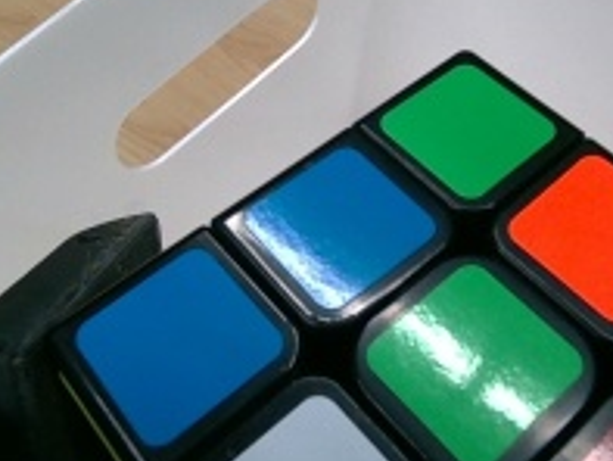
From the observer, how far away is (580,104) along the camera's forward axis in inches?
8.92

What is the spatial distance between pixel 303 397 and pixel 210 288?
0.016 meters

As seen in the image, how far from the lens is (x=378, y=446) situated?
2.51 inches

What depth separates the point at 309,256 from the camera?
0.074 meters

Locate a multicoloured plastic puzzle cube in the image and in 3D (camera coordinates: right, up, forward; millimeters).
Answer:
(468,359), at (16, -13, 66)

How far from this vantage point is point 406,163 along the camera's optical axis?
3.08 inches

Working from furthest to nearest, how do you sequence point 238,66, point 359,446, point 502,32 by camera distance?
point 238,66, point 502,32, point 359,446

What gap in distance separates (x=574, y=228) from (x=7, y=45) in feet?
1.230

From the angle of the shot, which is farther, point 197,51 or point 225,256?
point 197,51

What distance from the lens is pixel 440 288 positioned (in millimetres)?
71

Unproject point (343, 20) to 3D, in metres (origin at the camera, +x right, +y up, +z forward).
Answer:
(0.014, 0.074, 0.239)

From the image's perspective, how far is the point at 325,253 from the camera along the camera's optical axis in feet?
0.243

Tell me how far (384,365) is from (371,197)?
0.020 m

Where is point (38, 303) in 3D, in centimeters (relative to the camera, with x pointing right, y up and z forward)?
(-2.9, -0.8, 7.7)

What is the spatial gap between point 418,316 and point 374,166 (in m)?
0.019

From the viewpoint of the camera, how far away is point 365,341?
69 millimetres

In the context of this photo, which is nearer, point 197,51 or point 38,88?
point 38,88

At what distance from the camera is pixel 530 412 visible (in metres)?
0.063
